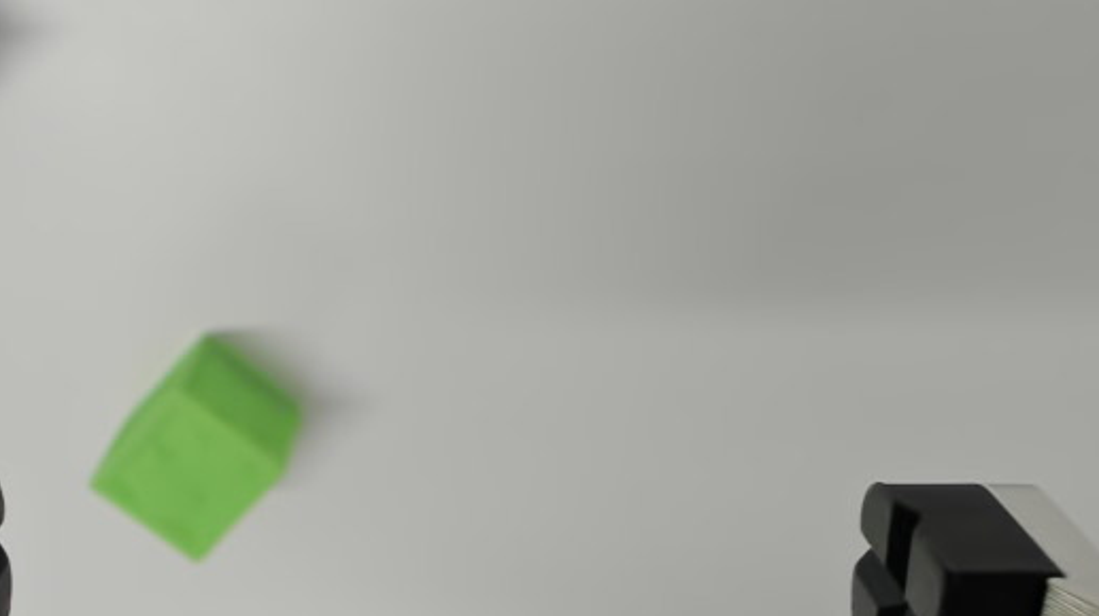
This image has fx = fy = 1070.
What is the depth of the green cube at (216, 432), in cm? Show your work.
Actual size ≈ 7.7 cm
Edge pixels: (139, 521), (268, 373)
Size in pixels = sqrt((268 - 139)^2 + (521 - 373)^2) = 196 px
Depth = focal length * actual size / size in pixels = 1070 * 7.7 / 196 = 42.0 cm
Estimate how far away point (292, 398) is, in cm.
46.1
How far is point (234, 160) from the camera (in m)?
0.43
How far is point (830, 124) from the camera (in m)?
0.43
